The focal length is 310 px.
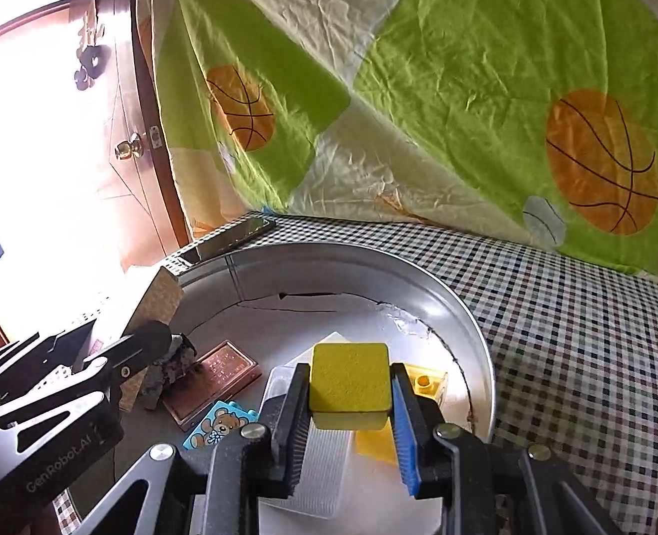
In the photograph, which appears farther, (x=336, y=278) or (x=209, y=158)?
(x=209, y=158)

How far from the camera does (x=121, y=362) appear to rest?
107 millimetres

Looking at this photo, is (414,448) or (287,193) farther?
(287,193)

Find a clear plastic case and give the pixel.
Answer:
(314, 469)

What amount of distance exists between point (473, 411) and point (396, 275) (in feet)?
0.37

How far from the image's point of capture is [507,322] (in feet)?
0.76

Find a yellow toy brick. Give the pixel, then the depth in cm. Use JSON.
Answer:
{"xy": [427, 381], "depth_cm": 14.4}

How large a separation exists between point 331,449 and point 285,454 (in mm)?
79

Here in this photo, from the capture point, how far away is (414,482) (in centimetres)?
5.9

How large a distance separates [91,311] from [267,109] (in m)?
0.41

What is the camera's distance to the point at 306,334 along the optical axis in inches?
9.90

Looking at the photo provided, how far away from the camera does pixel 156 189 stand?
2.124ft

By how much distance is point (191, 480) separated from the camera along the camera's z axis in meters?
0.06

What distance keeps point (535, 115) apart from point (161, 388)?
41.4cm

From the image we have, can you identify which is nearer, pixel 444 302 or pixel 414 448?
pixel 414 448

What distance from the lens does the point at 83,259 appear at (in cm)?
119.3

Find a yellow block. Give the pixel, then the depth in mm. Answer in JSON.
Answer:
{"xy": [349, 381], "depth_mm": 102}

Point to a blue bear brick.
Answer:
(219, 429)

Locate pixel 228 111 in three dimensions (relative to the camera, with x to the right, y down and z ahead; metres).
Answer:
(-0.168, -0.260, 0.446)

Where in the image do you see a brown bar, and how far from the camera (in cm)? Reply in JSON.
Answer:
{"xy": [217, 379], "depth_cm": 19.6}

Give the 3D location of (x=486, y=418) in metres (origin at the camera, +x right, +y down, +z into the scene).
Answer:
(0.066, 0.063, 0.106)

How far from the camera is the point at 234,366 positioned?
8.07 inches
